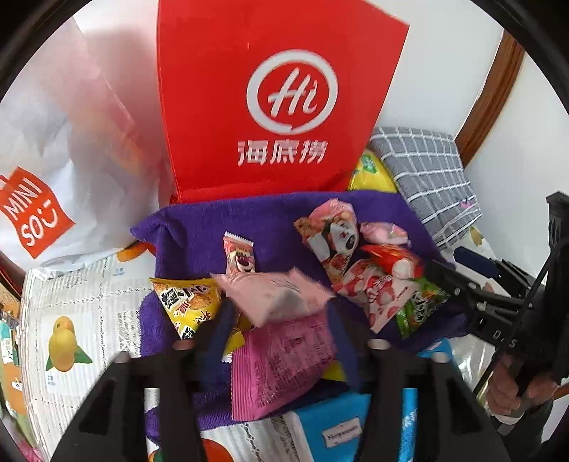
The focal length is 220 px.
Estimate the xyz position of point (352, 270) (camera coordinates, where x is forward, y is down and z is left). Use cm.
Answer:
(22.5, 2.6, -7.7)

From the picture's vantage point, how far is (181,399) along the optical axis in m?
0.050

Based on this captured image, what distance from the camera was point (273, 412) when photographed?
0.119 metres

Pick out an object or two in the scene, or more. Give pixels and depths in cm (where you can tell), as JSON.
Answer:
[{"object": "blue box", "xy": [341, 426], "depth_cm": 10.0}, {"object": "purple towel", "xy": [199, 227], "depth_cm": 22.6}, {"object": "pale pink packet", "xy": [277, 295]}, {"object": "white bag", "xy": [46, 149]}, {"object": "red paper bag", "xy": [270, 107], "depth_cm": 16.3}, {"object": "magenta packet", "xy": [285, 359], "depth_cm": 12.8}]

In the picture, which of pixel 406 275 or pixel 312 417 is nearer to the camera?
pixel 312 417

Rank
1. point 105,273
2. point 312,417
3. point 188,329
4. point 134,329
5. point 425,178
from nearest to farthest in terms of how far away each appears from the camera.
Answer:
point 312,417, point 188,329, point 134,329, point 105,273, point 425,178

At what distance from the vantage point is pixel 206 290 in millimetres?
167

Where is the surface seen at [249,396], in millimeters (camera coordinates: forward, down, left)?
(118, 97, 20)

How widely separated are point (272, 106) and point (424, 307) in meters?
0.247

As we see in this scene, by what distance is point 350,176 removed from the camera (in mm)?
281

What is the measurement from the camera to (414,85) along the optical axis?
0.868ft

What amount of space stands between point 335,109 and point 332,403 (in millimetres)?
248

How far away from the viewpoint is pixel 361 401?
11.3 cm

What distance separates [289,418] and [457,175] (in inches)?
22.92

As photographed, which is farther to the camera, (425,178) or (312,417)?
(425,178)

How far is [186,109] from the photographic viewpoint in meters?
0.140

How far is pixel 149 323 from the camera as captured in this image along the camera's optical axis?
14.4cm

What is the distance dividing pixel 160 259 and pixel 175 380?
0.146 metres
